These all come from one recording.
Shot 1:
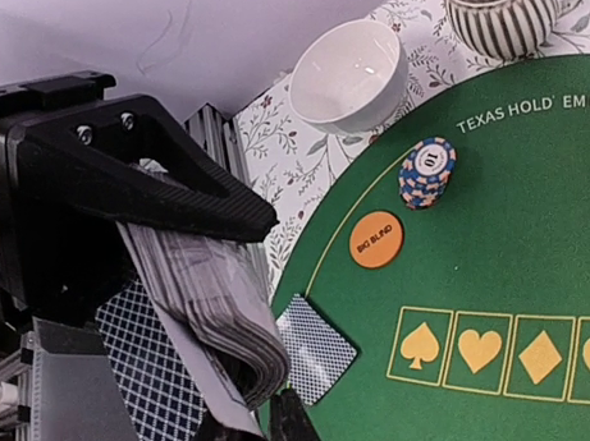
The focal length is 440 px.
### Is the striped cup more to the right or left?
Right

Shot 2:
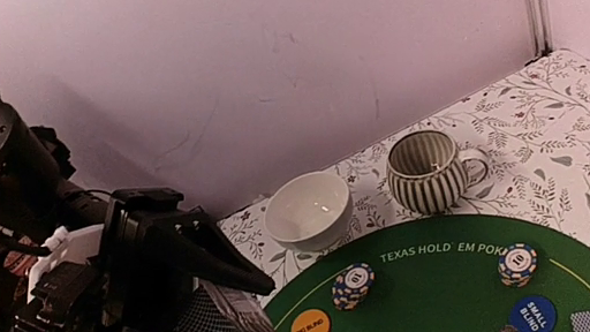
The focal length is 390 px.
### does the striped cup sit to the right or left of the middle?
Right

